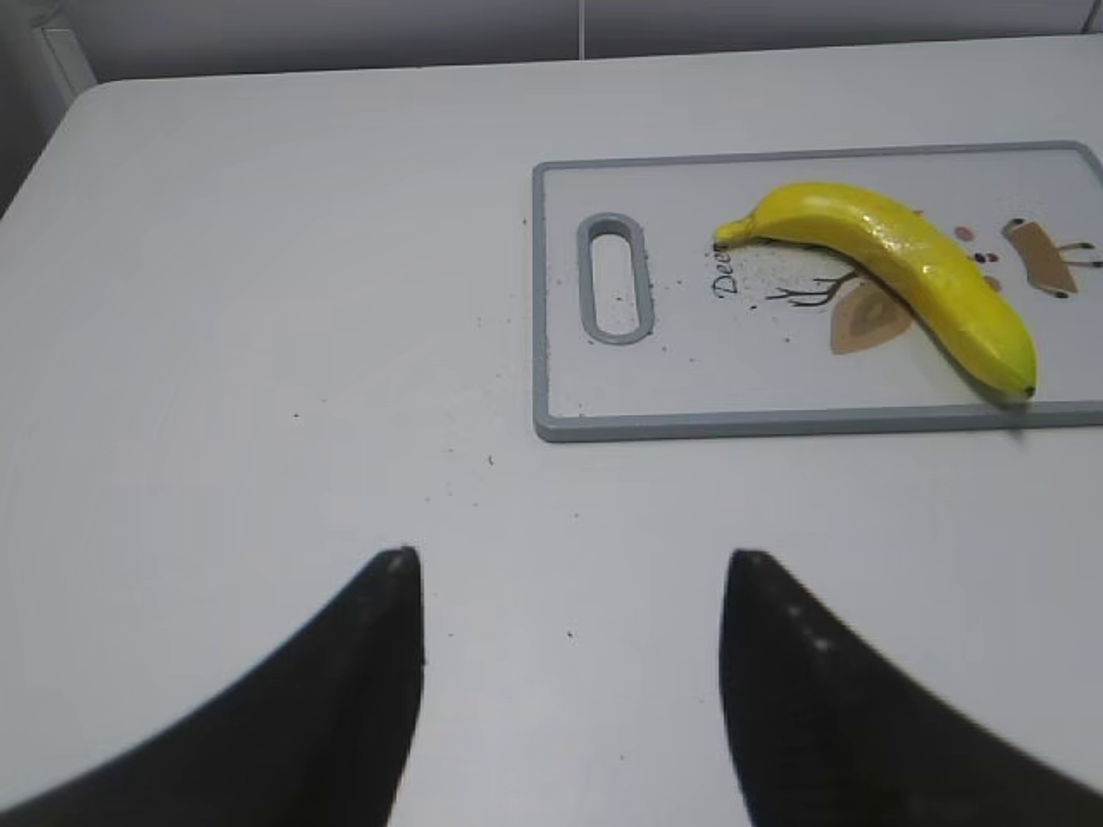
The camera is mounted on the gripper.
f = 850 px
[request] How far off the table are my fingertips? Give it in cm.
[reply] 22.4 centimetres
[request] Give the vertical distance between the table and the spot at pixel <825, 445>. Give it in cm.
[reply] 0.0 centimetres
